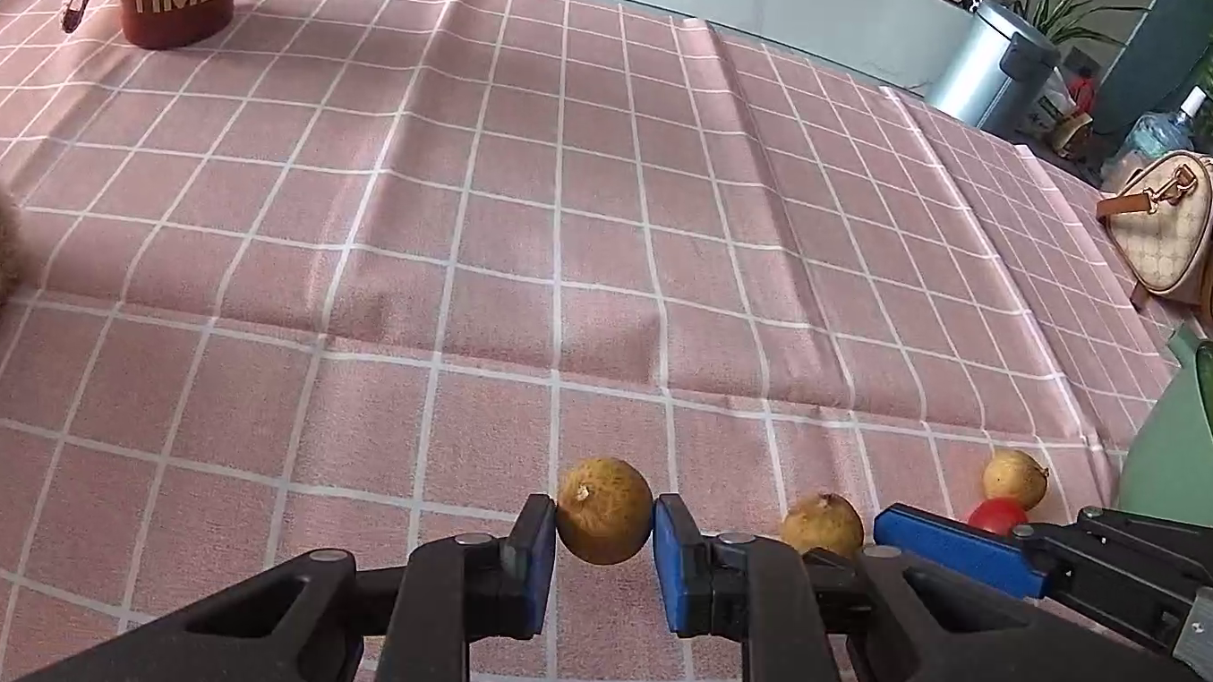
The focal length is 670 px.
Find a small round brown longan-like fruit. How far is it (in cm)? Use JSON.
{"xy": [605, 512], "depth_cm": 14.1}
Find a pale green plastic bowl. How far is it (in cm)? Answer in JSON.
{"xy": [1182, 454], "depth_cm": 20.0}
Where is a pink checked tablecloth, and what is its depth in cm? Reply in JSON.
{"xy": [517, 221], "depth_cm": 25.5}
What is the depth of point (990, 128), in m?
1.377
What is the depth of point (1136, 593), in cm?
12.1
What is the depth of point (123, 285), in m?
0.183
